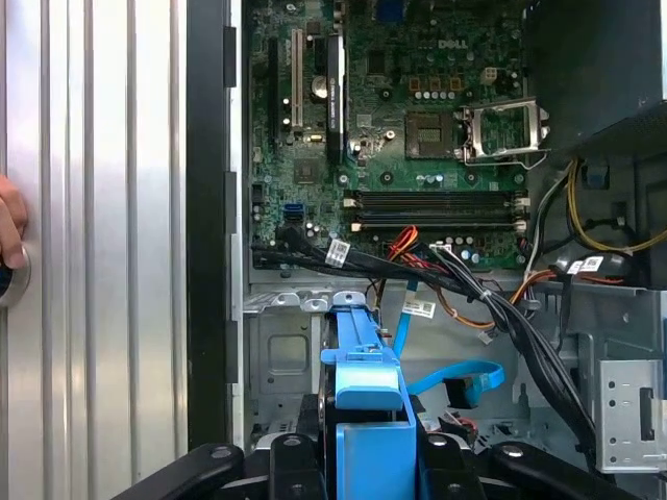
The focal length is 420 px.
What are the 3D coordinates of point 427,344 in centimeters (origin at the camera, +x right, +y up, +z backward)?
(8.9, -8.3, -38.0)

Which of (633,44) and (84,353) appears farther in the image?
(84,353)

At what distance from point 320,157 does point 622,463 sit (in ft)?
0.971

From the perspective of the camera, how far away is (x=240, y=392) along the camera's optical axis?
8.34 inches

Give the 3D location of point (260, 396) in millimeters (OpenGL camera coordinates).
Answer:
(-64, -128, -372)

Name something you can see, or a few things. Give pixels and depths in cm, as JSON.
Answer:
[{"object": "disk", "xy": [361, 371], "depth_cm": 12.0}, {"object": "motherboard", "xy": [418, 104], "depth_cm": 36.8}, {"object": "processor socket", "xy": [499, 124], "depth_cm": 36.8}]

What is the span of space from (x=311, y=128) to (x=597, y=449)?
0.307 meters

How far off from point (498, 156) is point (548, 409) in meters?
0.217

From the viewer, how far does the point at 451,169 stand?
14.46 inches

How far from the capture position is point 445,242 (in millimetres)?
355

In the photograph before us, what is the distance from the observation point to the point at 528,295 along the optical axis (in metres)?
0.344

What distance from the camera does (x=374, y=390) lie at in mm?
112

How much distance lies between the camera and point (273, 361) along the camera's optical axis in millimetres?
373

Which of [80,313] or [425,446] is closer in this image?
[425,446]

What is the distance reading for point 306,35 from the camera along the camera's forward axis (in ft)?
1.190

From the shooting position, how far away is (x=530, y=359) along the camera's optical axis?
0.270 m

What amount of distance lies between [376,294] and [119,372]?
9.85 inches

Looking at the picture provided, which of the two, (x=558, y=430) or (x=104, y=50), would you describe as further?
(x=104, y=50)
